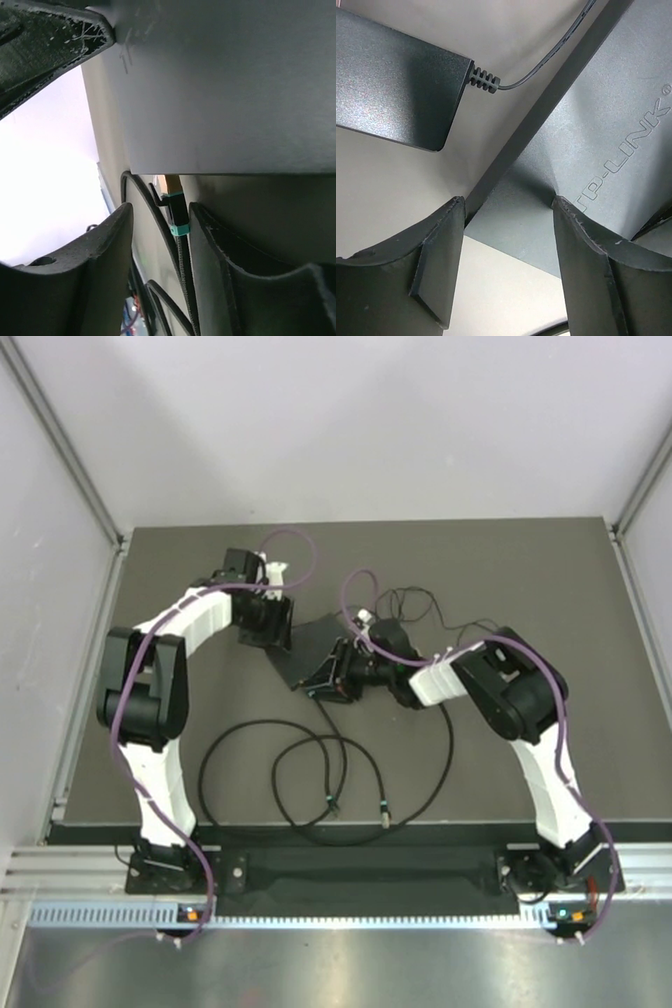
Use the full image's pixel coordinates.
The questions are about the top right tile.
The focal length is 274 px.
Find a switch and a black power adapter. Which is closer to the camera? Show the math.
Switch: at (615, 140), depth ≈ 14.6 cm
Black power adapter: at (370, 77), depth ≈ 10.2 cm
Depths: 10.2 < 14.6
Closer to the camera: black power adapter
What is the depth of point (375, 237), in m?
0.163
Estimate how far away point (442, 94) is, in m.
0.110
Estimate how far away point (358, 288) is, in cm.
5.0
